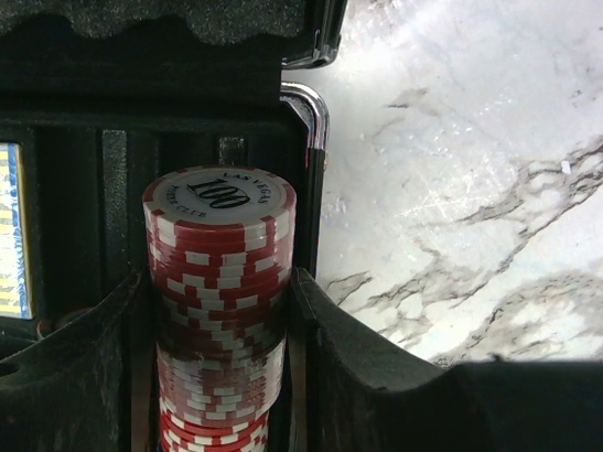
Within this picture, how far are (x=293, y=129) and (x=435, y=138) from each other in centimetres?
6.1

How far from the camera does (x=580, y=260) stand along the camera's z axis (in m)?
0.189

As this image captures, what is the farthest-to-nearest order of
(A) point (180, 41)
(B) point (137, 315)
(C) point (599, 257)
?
1. (C) point (599, 257)
2. (A) point (180, 41)
3. (B) point (137, 315)

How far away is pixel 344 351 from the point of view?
0.084 meters

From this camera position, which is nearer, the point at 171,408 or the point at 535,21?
the point at 171,408

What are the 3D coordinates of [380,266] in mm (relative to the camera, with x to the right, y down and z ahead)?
(30, 15, 189)

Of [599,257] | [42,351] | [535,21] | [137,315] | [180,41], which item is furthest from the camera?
[599,257]

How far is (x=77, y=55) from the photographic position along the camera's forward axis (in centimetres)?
13.0

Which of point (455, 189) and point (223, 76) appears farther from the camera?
point (455, 189)

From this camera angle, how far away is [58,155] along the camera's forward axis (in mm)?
158

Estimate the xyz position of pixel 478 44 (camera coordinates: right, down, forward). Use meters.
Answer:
(0.060, -0.062, 0.170)

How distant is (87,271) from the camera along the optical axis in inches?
6.75

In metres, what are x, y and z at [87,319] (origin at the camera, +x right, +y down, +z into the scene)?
(-0.045, 0.020, 0.097)

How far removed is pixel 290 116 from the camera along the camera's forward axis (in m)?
0.142

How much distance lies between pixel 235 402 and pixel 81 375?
74mm

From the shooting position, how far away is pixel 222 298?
4.61 inches

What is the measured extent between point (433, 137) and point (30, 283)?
0.155 m

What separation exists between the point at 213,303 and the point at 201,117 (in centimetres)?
5.5

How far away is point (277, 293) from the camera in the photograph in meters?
0.126

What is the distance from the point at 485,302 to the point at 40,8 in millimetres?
180

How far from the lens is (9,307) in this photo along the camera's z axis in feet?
0.540

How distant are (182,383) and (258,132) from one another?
0.075 m
